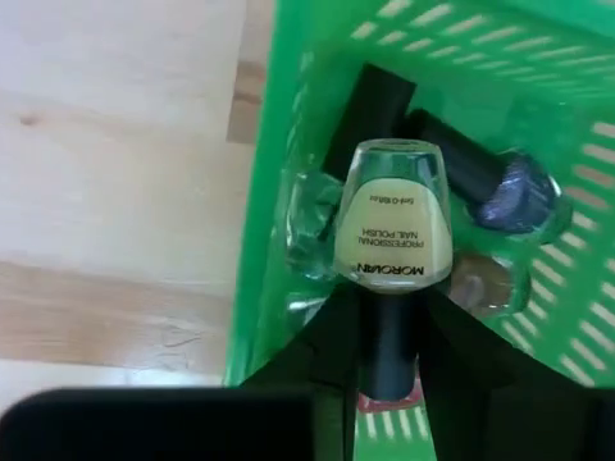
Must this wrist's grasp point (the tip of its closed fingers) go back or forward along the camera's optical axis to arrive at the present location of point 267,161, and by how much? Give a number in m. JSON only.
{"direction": "back", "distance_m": 0.020}

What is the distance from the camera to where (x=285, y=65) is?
7.9 cm

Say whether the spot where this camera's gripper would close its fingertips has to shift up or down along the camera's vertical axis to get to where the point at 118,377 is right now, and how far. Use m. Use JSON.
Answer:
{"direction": "down", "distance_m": 0.035}

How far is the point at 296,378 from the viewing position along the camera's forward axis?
0.062m

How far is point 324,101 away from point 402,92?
0.022m

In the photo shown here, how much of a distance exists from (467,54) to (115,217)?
0.361 feet

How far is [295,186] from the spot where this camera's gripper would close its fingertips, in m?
0.043

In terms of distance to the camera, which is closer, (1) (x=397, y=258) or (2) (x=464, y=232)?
(1) (x=397, y=258)

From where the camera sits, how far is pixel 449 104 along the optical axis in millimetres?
119

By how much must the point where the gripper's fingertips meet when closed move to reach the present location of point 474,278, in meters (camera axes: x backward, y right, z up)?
(-0.020, 0.031, 0.004)

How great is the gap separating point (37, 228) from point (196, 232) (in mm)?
45

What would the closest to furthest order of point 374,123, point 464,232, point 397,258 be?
point 397,258 < point 374,123 < point 464,232

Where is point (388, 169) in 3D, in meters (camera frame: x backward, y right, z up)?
(-0.087, 0.017, 0.013)

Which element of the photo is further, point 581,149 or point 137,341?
point 137,341

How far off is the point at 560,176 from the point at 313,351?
0.333 ft

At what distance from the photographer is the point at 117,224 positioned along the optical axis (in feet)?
0.434

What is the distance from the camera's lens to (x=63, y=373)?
0.156 m

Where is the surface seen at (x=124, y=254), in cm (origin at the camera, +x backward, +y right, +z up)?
(-13.7, -5.7, -0.7)

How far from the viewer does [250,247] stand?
0.318ft

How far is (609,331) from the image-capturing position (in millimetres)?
111

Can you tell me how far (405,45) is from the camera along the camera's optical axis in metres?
0.107

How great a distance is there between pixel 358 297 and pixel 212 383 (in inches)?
3.77

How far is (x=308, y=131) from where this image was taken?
12.1 centimetres

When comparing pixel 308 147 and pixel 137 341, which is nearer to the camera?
pixel 308 147

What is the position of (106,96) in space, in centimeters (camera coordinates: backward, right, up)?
(-11.6, -5.3, 3.6)

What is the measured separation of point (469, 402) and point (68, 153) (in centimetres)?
11.9

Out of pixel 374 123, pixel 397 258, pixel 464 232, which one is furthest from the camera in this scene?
pixel 464 232
